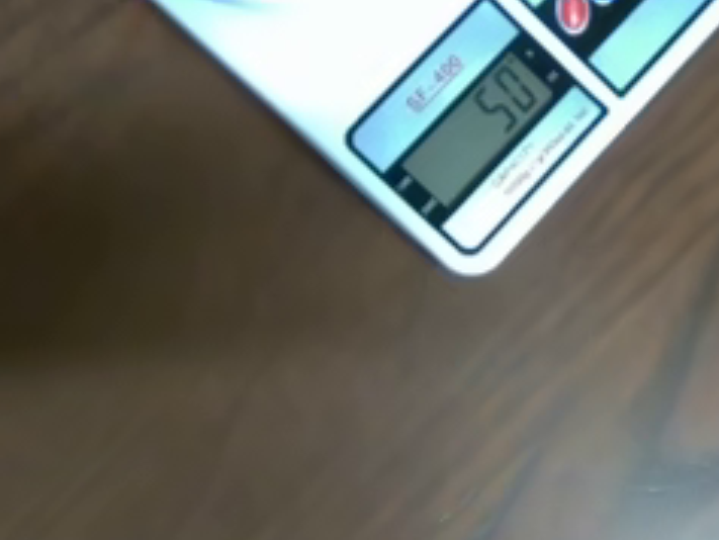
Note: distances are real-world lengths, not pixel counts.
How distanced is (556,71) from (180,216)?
0.131 m

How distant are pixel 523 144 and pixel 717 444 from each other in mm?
118

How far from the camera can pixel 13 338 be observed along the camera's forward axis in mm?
337

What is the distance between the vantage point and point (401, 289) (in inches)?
12.93

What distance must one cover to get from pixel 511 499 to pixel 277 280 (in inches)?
4.08

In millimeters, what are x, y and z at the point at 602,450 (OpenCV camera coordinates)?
(79, 59, 314)

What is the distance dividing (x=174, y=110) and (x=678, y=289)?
0.581 feet

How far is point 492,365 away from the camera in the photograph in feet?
1.054

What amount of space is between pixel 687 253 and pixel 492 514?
109 millimetres

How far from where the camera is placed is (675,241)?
0.323 meters

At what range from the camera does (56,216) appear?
34.2cm

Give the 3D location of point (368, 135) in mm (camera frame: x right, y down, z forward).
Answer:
(4, -42, 316)

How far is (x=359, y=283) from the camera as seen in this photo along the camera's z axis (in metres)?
0.330

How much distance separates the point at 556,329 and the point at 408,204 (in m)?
0.064

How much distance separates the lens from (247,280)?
0.333m

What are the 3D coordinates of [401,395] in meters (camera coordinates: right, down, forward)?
(0.015, 0.041, 0.323)

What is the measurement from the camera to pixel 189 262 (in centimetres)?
33.6

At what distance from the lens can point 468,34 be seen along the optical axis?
1.043 ft
